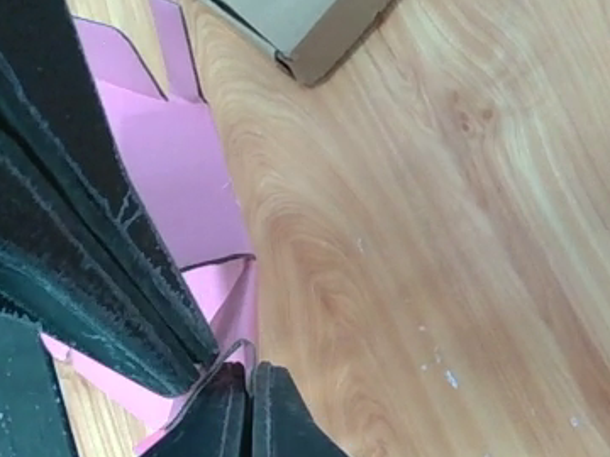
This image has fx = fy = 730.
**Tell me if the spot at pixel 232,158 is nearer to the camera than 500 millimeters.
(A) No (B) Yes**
B

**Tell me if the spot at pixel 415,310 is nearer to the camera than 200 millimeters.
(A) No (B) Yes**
A

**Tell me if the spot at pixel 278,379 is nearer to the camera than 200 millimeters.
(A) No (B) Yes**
B

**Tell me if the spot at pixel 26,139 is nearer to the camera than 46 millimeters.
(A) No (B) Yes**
A

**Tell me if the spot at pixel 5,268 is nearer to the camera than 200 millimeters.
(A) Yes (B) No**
A

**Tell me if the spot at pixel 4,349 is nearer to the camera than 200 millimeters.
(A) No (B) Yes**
A

